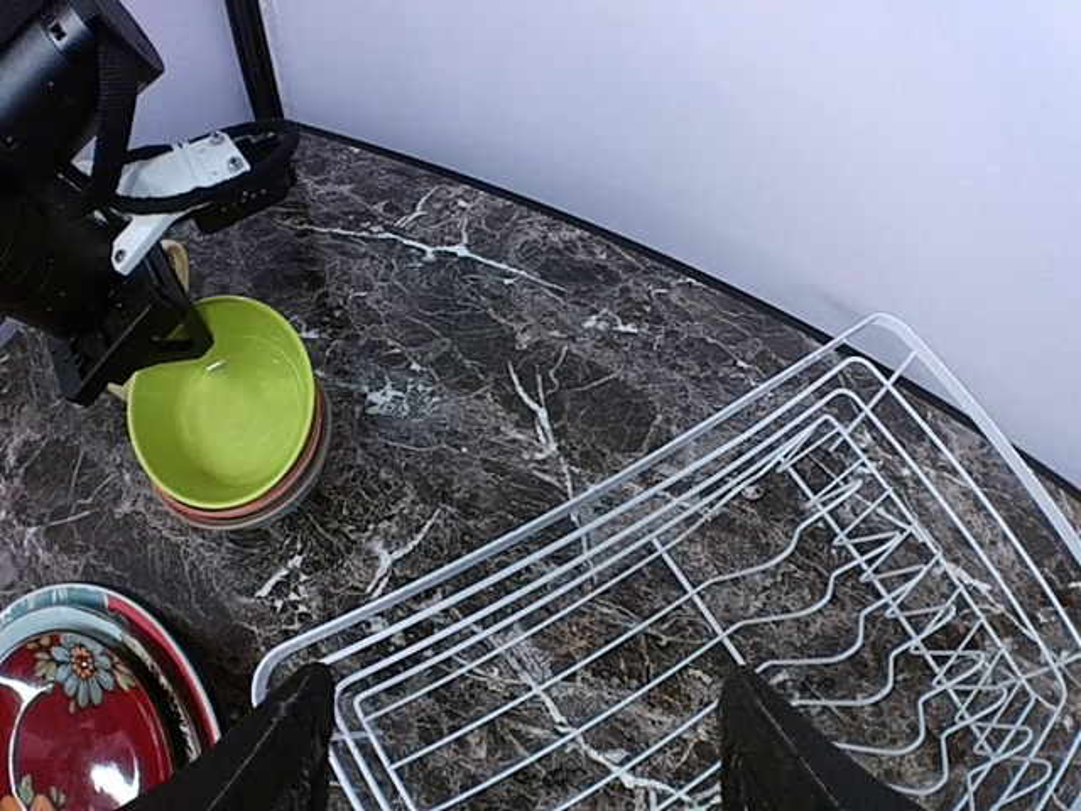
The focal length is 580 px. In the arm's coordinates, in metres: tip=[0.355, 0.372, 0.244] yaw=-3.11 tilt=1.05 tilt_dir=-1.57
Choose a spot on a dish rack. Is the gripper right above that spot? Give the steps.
Dish rack: pixel (808, 539)
Spot straight below the gripper: (506, 740)
Error right in the image ≈ 0.202 m
Error up in the image ≈ 0.117 m
Image right, in the arm's axes = (cos(yaw), sin(yaw)) = (cos(-3.11), sin(-3.11)) = (-1.000, -0.032)
Image up, in the arm's axes = (-sin(yaw), cos(yaw)) = (0.032, -1.000)
Move = error right × image right + error up × image up = 0.202 × (-1.000, -0.032) + 0.117 × (0.032, -1.000) = (-0.198, -0.123) m
New position = tip + move = (0.355, 0.372) + (-0.198, -0.123) = (0.157, 0.249) m
Distance to move = √((-0.198)² + (-0.123)²) = 0.233 m
Lined up (within 0.02 m)? 0.233 ≥ 0.02, so no
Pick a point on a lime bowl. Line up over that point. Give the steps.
Lime bowl: pixel (220, 423)
Spot straight below the gripper: (506, 740)
Error right in the image ≈ -0.174 m
Error up in the image ≈ 0.160 m
Image right, in the arm's axes = (cos(yaw), sin(yaw)) = (cos(-3.11), sin(-3.11)) = (-1.000, -0.032)
Image up, in the arm's axes = (-sin(yaw), cos(yaw)) = (0.032, -1.000)
Move = error right × image right + error up × image up = -0.174 × (-1.000, -0.032) + 0.160 × (0.032, -1.000) = (0.179, -0.154) m
New position = tip + move = (0.355, 0.372) + (0.179, -0.154) = (0.534, 0.218) m
Distance to move = √(0.179² + (-0.154)²) = 0.236 m
Lined up already (within 0.02 m)? 0.236 ≥ 0.02, so no
